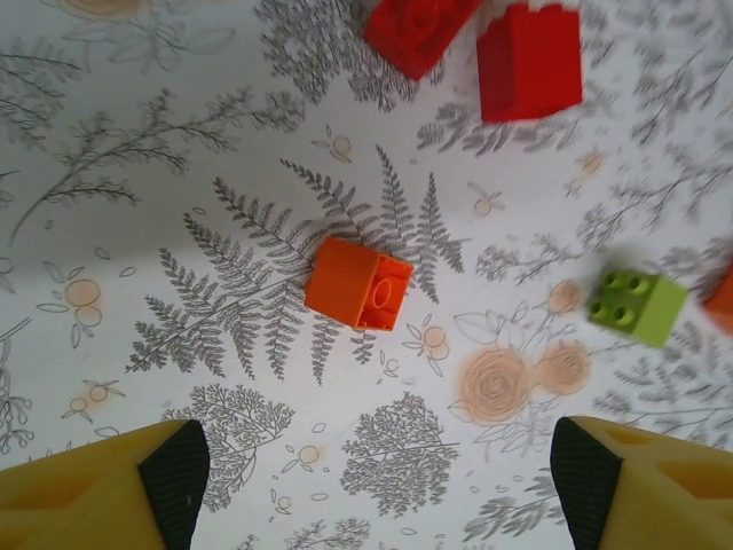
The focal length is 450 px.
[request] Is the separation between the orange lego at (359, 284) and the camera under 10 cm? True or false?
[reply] false
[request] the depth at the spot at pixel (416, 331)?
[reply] It's about 21.5 cm away.
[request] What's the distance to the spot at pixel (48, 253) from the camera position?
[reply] 17.9 cm.
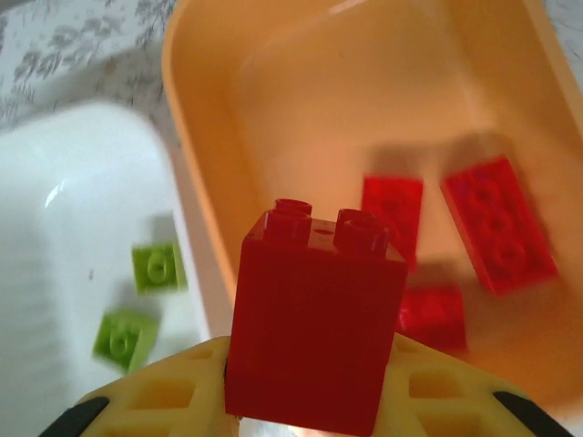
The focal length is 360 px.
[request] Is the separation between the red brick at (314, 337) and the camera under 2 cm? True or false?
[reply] false
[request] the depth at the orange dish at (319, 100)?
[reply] It's about 21.9 cm away.
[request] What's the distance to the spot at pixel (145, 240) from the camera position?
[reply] 24.8 cm.
